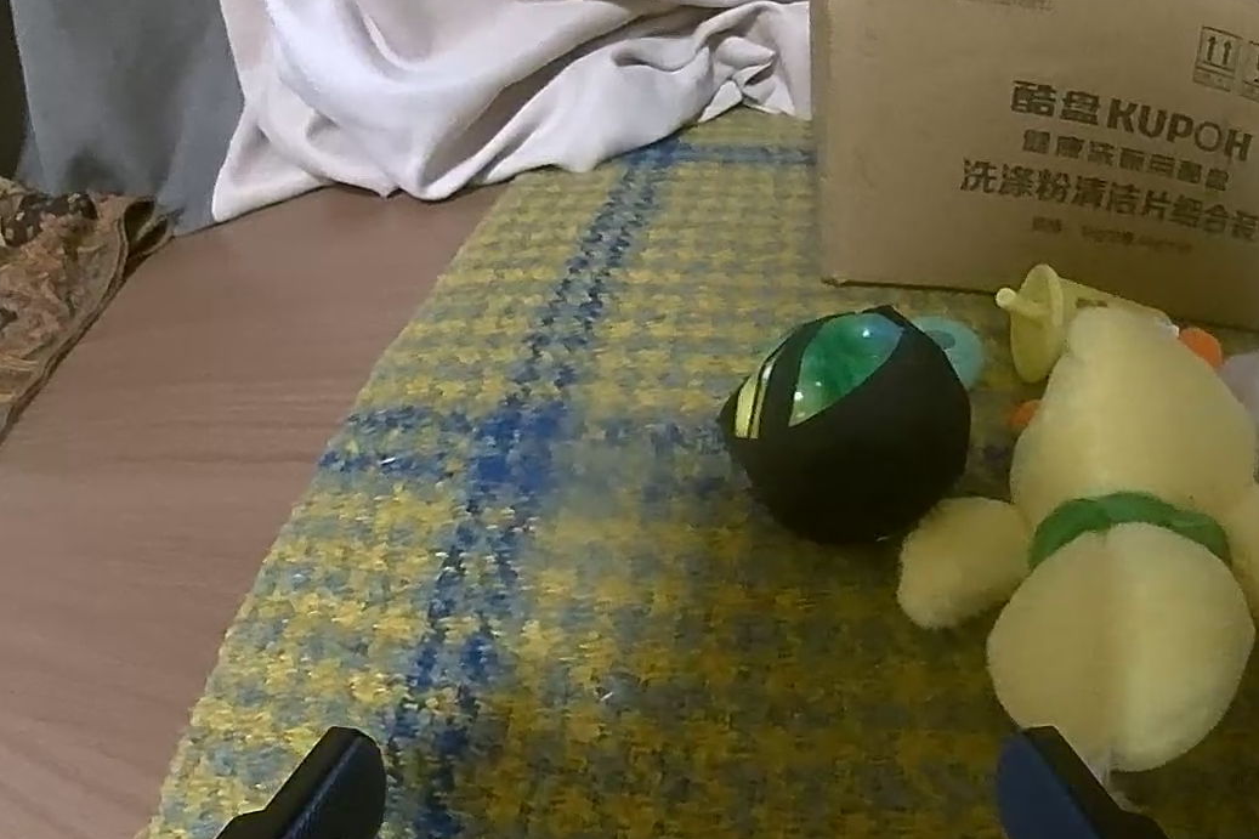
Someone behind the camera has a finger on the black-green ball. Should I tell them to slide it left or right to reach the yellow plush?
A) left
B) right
B) right
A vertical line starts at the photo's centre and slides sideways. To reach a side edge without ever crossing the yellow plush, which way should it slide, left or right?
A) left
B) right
A) left
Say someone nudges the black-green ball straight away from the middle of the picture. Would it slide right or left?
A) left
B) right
B) right
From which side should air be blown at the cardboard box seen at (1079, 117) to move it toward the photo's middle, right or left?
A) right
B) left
A) right
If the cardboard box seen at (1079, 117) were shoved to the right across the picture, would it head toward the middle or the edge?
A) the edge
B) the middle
A) the edge
